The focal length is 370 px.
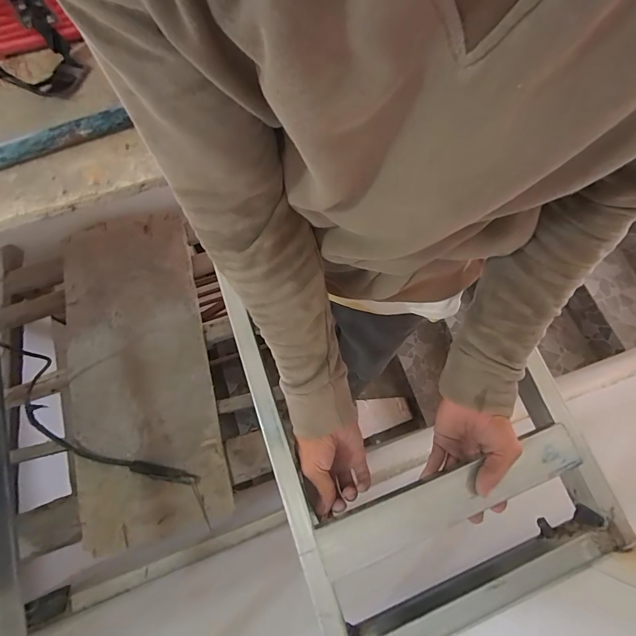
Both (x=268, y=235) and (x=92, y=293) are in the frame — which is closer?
(x=268, y=235)

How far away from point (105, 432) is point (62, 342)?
29.98 inches

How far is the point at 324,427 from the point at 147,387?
964 mm

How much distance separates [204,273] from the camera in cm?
144.1

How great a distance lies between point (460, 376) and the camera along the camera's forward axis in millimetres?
433

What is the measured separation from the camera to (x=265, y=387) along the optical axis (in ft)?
1.532

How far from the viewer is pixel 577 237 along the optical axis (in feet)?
1.093

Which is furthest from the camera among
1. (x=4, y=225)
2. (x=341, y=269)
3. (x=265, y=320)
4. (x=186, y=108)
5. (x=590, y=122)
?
(x=4, y=225)

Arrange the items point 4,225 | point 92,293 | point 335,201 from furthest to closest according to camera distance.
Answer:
point 92,293 → point 4,225 → point 335,201

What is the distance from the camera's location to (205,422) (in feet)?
3.872

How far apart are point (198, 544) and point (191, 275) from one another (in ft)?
3.010

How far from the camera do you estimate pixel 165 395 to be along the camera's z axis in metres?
1.208

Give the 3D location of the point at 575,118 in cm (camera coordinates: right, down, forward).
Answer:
(12.4, -9.6, 17.8)

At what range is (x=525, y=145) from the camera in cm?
19.5

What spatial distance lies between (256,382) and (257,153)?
0.924 ft

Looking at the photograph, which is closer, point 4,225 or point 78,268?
point 4,225

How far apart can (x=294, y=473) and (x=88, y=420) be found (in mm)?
991

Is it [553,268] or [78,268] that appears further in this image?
[78,268]

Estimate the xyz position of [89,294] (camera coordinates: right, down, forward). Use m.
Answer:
(-0.786, -0.082, 1.274)

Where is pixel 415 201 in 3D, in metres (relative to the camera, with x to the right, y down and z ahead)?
(0.069, -0.083, 0.264)

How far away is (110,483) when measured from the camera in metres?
1.124

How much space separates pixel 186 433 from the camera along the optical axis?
1162mm

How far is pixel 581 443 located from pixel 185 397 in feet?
3.527
